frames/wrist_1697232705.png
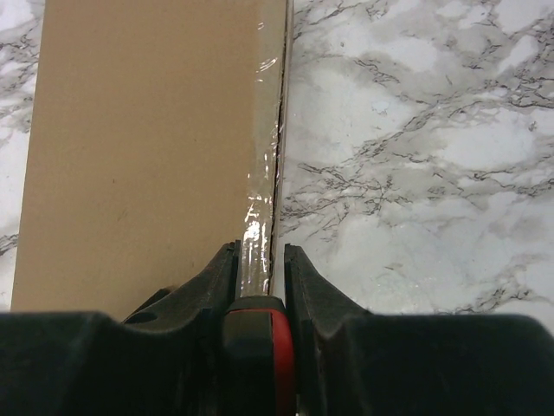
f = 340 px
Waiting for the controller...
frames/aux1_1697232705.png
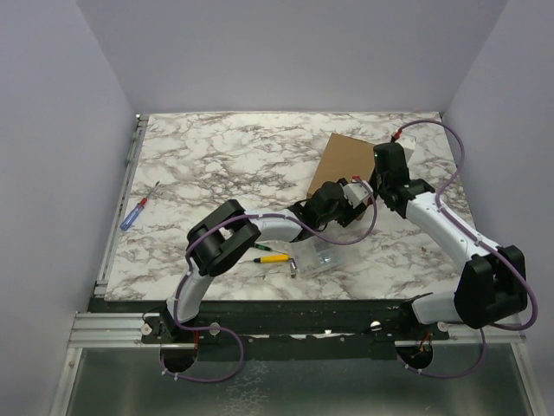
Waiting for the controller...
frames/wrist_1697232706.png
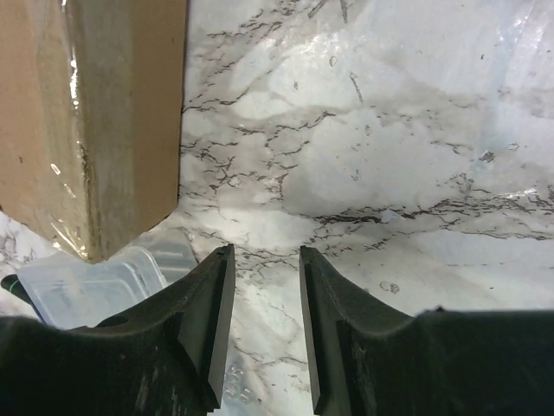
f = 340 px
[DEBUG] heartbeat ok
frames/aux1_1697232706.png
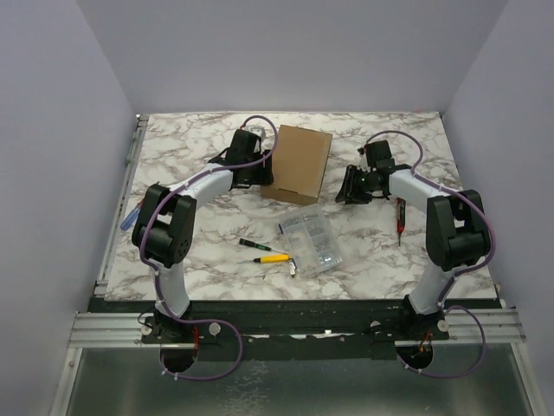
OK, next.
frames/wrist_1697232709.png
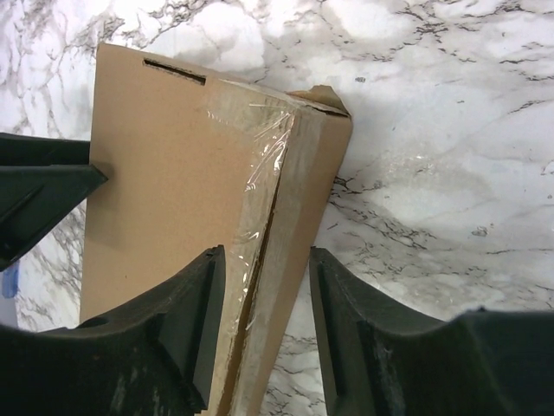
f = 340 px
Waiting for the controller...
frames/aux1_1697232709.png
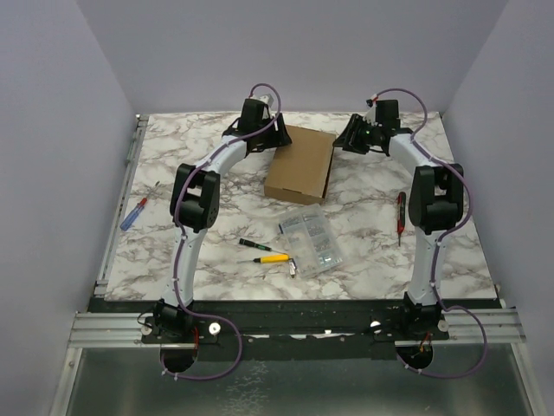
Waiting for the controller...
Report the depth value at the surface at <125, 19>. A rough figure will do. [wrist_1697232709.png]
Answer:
32 cm
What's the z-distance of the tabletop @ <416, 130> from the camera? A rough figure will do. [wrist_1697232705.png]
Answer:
29 cm
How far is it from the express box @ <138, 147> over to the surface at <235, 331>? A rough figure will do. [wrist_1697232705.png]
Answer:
19 cm
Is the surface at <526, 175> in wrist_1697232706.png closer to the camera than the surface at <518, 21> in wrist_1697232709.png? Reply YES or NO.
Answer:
YES
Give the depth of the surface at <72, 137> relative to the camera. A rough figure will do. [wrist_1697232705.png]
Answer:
24 cm
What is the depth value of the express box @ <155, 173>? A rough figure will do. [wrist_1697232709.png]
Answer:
21 cm
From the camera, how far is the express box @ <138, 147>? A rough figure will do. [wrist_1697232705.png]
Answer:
23 cm
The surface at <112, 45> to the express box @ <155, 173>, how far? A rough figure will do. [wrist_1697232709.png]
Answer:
10 cm
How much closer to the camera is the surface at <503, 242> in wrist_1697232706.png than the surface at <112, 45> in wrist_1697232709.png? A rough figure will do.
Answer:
9 cm
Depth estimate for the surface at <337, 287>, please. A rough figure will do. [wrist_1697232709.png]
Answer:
9 cm
